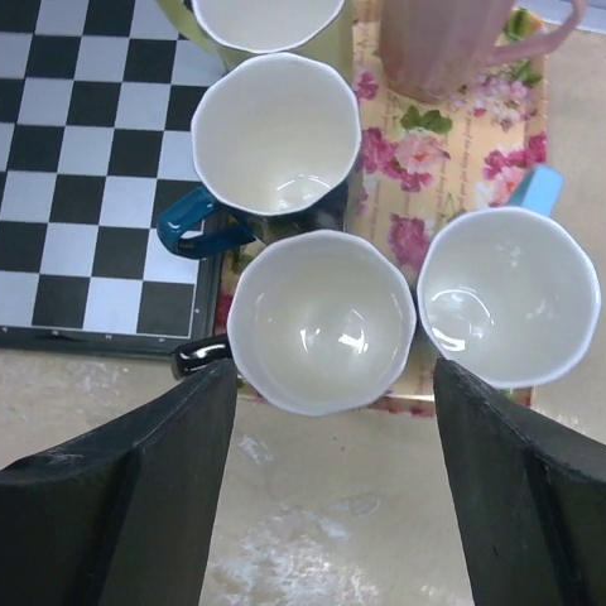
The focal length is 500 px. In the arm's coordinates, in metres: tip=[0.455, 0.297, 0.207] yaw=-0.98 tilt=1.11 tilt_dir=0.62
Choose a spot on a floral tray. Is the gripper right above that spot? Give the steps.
Floral tray: at (445, 160)
Where the gripper would land: (343, 389)
Offset right in the image ~ 0.068 m
Offset up in the image ~ 0.166 m
Image right, in the arm's axes = (cos(yaw), sin(yaw)) = (cos(-0.98), sin(-0.98)) = (0.557, -0.830)
Image up, in the arm's axes = (-sin(yaw), cos(yaw)) = (0.830, 0.557)
Move = offset right * image right + offset up * image up = 0.068 * (0.557, -0.830) + 0.166 * (0.830, 0.557) = (0.176, 0.036) m
Goal = tip + move = (0.455, 0.297) + (0.176, 0.036) = (0.631, 0.333) m
Length of the move = sqrt(0.176**2 + 0.036**2) = 0.180 m
Lined up (within 0.02 m)? 0.180 >= 0.02, so no
